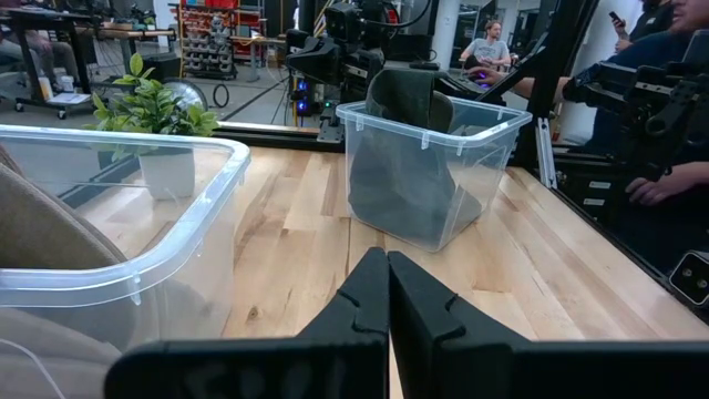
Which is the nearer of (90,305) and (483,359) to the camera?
(483,359)

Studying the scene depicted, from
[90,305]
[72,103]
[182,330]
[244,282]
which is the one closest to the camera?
[90,305]

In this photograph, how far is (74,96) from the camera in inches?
119.59

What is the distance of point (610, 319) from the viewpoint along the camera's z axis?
387 mm

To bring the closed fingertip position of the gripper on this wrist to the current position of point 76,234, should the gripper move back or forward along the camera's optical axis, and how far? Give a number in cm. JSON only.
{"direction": "forward", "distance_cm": 6.1}

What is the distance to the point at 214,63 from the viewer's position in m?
3.983

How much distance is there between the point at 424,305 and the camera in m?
0.071

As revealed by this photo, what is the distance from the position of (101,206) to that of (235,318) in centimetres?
15.4

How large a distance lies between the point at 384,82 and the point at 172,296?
0.362 m

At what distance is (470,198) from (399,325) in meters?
0.413

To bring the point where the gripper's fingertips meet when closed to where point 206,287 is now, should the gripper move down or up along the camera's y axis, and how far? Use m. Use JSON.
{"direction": "down", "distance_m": 0.043}

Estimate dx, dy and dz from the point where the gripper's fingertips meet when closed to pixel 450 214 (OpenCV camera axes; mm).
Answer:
(102, -5, 326)

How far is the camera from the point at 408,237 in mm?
473

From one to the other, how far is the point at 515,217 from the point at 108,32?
168.59 inches

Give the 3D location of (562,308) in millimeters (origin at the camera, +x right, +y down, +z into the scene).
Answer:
(228, 118, 397)

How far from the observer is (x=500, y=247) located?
49.0 cm

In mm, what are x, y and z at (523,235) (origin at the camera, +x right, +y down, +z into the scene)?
(241, 47, 520)

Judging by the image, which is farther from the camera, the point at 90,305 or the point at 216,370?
the point at 90,305

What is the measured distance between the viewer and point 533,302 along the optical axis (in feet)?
1.313

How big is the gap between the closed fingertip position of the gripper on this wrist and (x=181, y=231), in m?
0.122

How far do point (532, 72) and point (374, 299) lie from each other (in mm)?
787

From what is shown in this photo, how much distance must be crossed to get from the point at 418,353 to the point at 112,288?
0.132 meters

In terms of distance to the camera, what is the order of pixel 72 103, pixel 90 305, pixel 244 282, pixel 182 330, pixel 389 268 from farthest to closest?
pixel 72 103
pixel 244 282
pixel 182 330
pixel 90 305
pixel 389 268

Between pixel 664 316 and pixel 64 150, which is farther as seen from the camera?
pixel 664 316

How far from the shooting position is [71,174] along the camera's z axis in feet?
0.961

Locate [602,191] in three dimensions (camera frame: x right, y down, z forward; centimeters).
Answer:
(55.3, -2.7, 80.4)

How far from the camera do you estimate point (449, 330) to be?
6.1 cm
